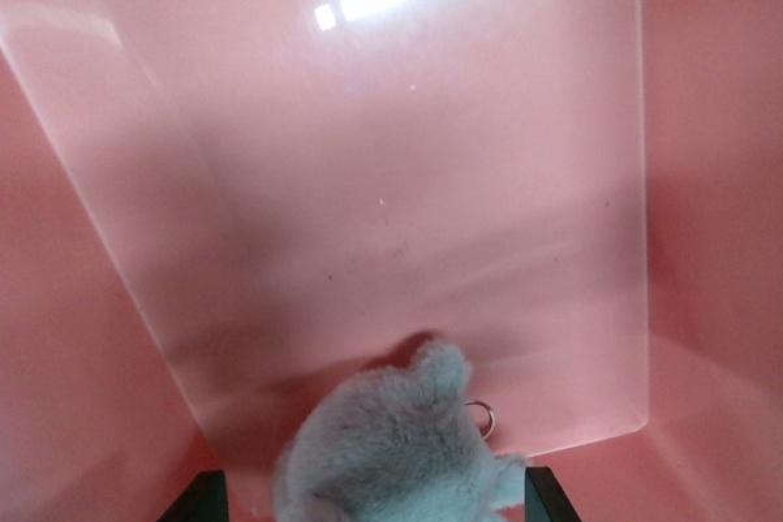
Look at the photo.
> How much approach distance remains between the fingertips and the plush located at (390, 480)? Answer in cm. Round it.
Around 1 cm forward.
